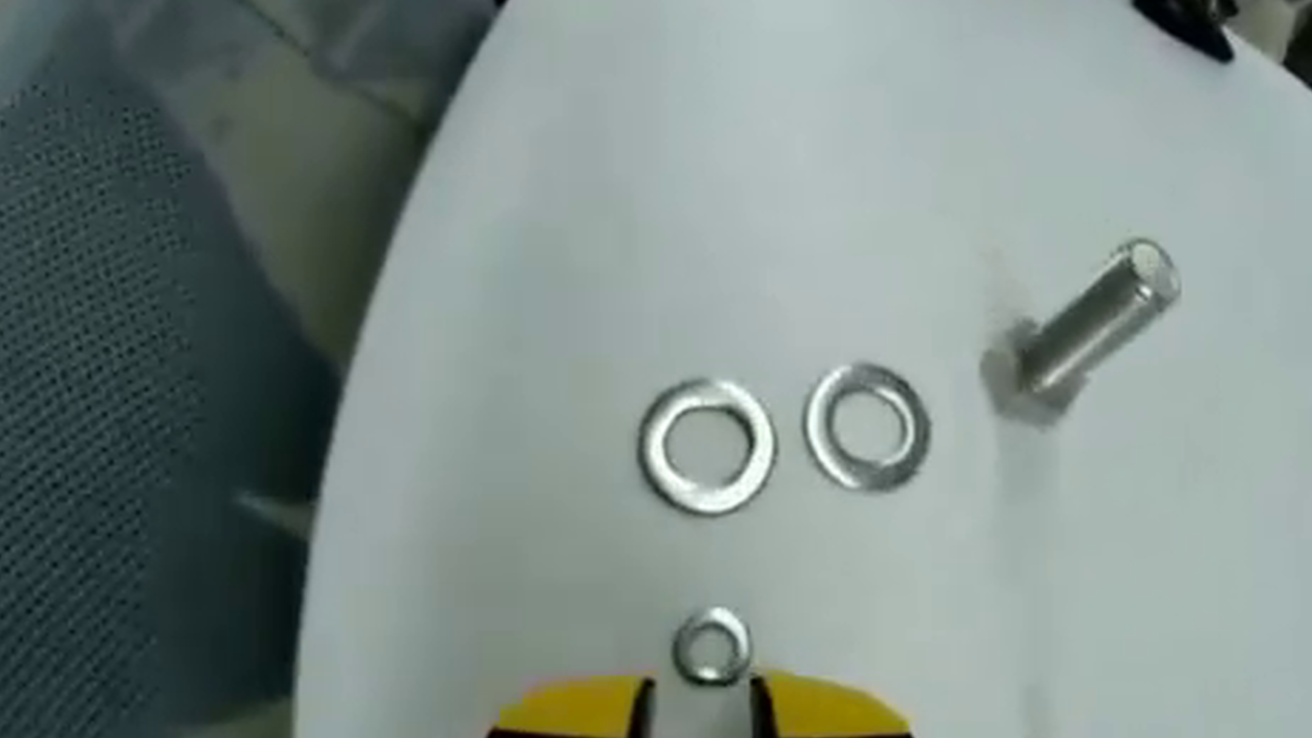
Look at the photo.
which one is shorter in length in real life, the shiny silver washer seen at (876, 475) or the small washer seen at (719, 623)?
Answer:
the small washer
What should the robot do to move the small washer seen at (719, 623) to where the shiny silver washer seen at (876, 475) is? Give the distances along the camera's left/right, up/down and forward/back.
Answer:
1.7 inches right, 1.4 inches up, 0.5 inches forward
